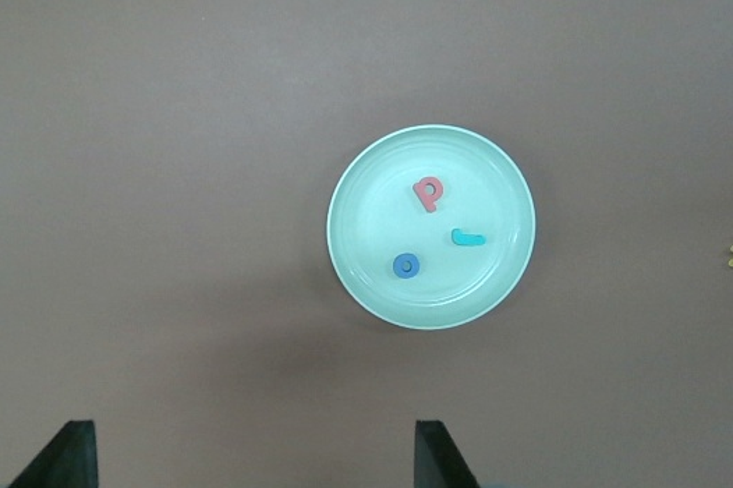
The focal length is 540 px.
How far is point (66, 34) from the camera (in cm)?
53.0
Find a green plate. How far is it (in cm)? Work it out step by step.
Position in the image: (428, 269)
Edges: (328, 227), (534, 227)
Span in pixels = 534 - 328 = 206 px
Physical span ≈ 19.5 cm
Distance = focal length · physical span / span in pixels = 540 · 19.5 / 206 = 51.1 cm
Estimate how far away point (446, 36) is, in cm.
51.4
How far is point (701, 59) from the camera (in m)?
0.51
